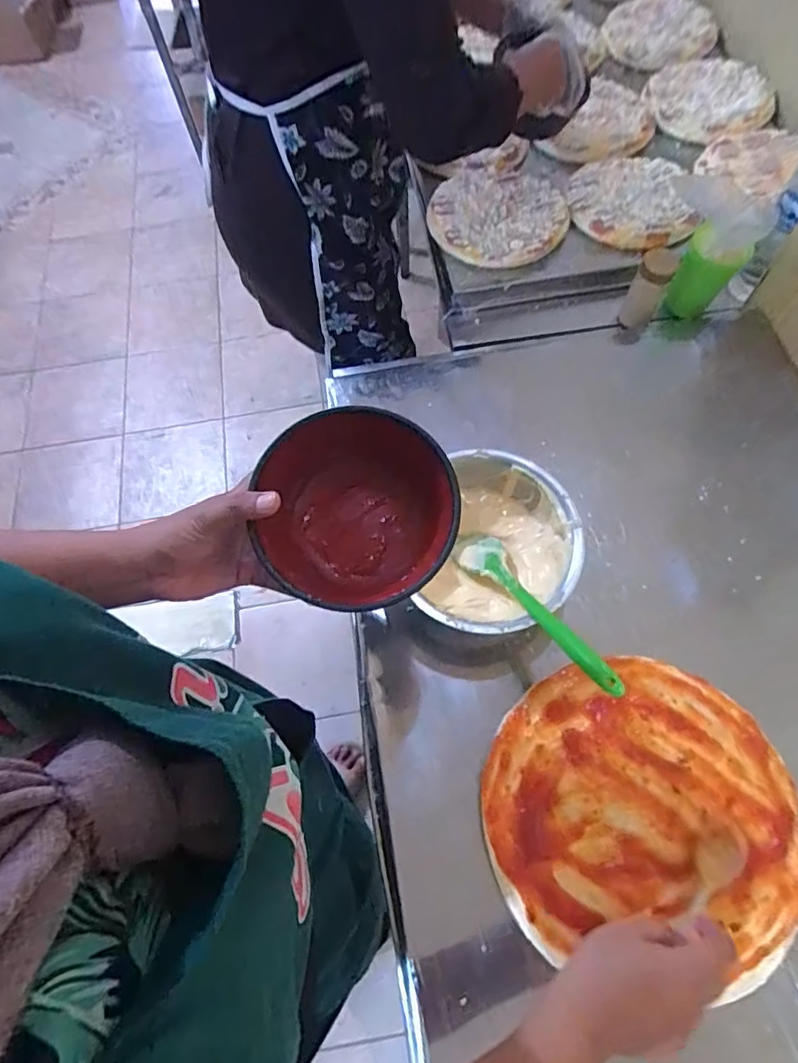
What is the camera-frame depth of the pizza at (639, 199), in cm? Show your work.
Edge pixels: (568, 209), (691, 209)
Real size parallel to the image plane: about 18.5 cm
Size in pixels = 691 - 568 = 123 px
Focal length: about 560 px
Distance from the camera = focal length * real size / size in pixels = 560 * 18.5 / 123 = 84.2 cm
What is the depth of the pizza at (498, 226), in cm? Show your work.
Edge pixels: (426, 220), (570, 220)
Real size parallel to the image plane: about 21.5 cm
Size in pixels = 570 - 426 = 144 px
Distance from the camera = focal length * real size / size in pixels = 560 * 21.5 / 144 = 83.6 cm
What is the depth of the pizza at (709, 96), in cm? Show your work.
Edge pixels: (643, 96), (776, 96)
Real size parallel to the image plane: about 22.9 cm
Size in pixels = 776 - 643 = 133 px
Distance from the camera = focal length * real size / size in pixels = 560 * 22.9 / 133 = 96.4 cm
